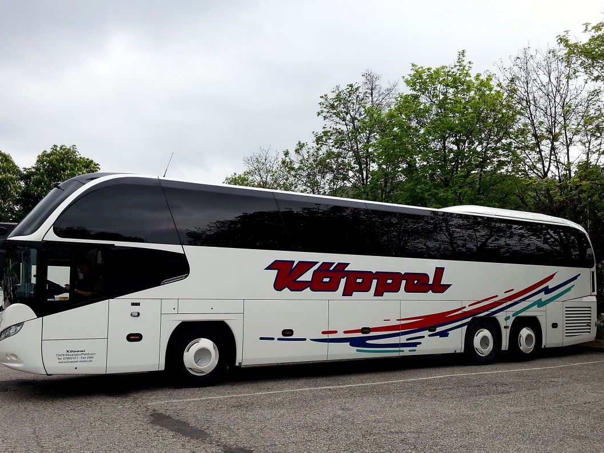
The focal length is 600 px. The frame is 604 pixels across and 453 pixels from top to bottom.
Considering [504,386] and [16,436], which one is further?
[504,386]

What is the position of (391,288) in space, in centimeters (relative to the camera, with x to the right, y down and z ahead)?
(183, 127, 1233)

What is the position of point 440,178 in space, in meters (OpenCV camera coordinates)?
(6.11, -2.13, 26.67)

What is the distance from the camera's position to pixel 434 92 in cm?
2860

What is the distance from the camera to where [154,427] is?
22.4 feet

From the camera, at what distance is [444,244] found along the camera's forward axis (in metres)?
13.3

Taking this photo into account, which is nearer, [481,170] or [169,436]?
[169,436]

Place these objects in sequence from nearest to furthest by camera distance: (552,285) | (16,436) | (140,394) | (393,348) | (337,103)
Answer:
(16,436), (140,394), (393,348), (552,285), (337,103)

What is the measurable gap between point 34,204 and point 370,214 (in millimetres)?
32897

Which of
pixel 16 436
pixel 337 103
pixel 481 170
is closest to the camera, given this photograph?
pixel 16 436

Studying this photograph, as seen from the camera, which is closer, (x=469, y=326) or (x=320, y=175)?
(x=469, y=326)

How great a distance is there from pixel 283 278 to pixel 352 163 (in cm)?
2277

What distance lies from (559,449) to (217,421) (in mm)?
3774

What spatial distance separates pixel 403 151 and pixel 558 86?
888 centimetres

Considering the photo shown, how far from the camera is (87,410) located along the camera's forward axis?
7831mm

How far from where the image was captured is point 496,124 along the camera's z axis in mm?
25705

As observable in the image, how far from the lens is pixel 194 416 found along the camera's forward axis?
24.4ft

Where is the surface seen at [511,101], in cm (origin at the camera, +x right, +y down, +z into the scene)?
(967, -577, 2781)

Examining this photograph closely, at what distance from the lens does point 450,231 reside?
1353 centimetres

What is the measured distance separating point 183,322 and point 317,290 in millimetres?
2681

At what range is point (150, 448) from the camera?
5880 millimetres

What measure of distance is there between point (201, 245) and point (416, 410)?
14.3 ft

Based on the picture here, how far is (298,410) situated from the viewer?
7.96 m
